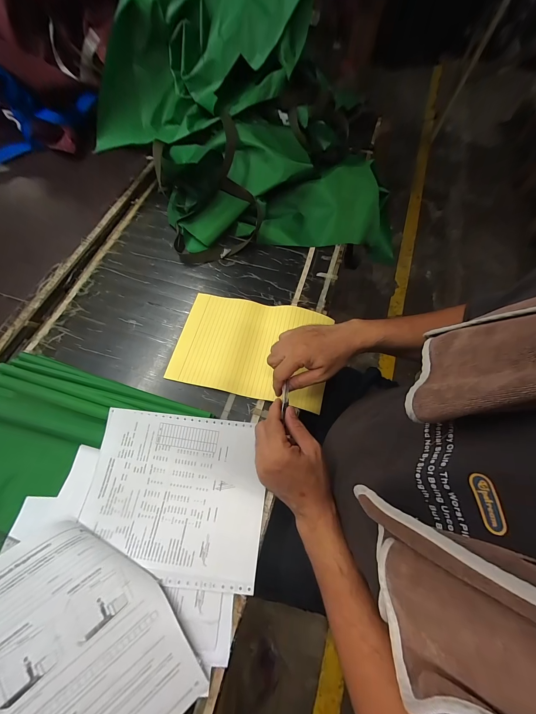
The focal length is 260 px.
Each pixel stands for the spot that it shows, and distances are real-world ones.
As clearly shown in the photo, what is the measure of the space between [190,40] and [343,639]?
119.7 cm

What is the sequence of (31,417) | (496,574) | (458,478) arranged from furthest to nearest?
(31,417) > (458,478) > (496,574)

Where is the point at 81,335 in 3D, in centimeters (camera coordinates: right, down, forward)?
(-41.2, -4.7, 57.0)

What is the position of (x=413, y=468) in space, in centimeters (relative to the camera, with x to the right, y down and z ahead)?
(12.9, 9.9, 23.3)

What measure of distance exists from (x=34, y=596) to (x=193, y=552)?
7.52 inches

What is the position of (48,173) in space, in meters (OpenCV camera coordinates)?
(-0.693, -0.581, 0.815)

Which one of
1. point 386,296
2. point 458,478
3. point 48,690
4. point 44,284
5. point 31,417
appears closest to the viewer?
point 458,478

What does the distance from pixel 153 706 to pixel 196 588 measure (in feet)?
0.360

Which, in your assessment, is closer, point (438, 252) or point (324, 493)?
point (324, 493)

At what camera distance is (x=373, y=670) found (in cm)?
24.9

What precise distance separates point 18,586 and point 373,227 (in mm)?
982

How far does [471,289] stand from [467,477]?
1787mm

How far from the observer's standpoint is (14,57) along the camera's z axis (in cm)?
67.9

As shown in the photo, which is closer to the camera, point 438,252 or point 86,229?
point 86,229

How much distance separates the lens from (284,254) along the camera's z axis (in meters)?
0.655

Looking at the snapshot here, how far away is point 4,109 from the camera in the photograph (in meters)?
0.797

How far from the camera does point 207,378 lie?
1.694 feet

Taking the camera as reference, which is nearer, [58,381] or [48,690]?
[48,690]

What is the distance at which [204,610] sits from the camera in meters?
0.363

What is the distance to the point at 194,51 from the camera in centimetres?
67.8

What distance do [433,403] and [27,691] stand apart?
530mm

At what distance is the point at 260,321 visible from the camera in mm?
580

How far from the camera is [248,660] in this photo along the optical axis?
2.823 feet
